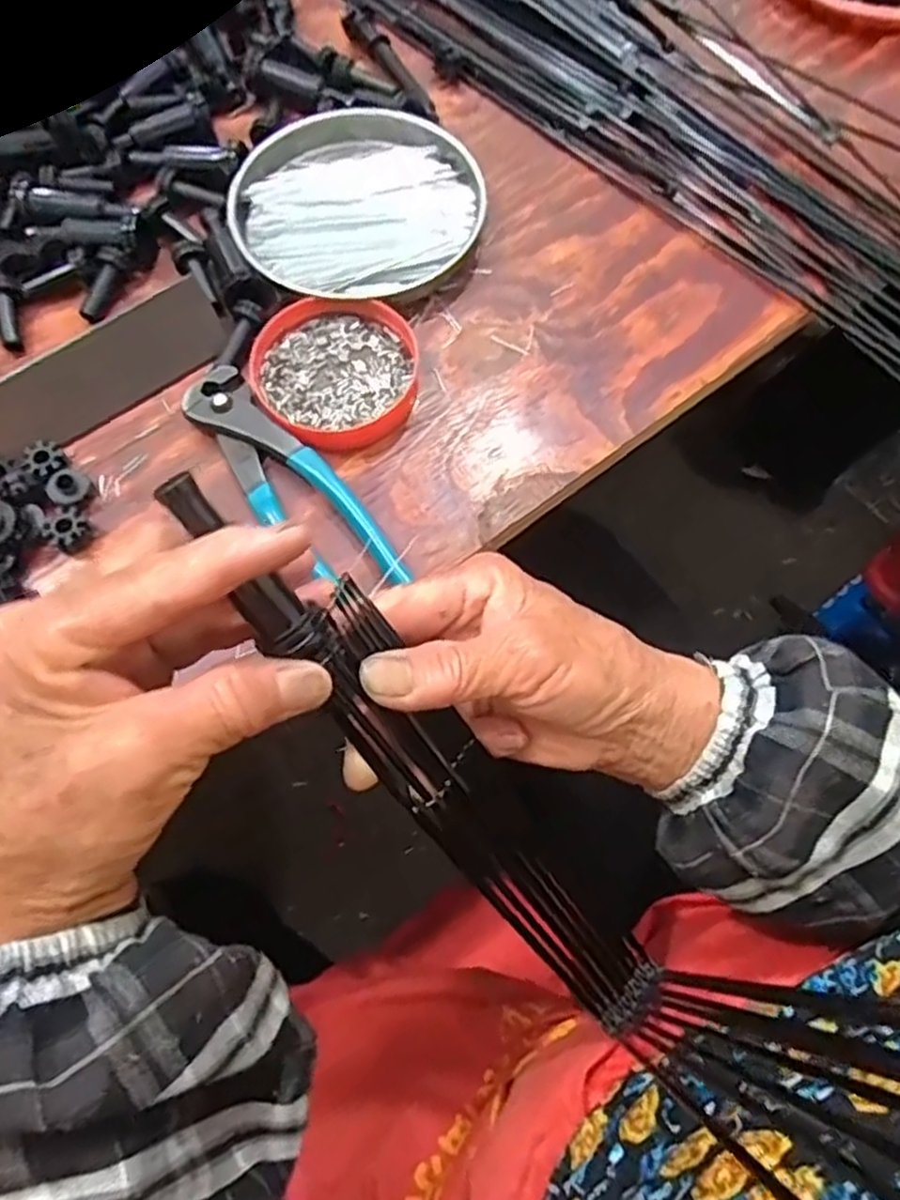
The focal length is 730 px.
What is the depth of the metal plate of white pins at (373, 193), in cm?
39.8
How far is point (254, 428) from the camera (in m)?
0.333
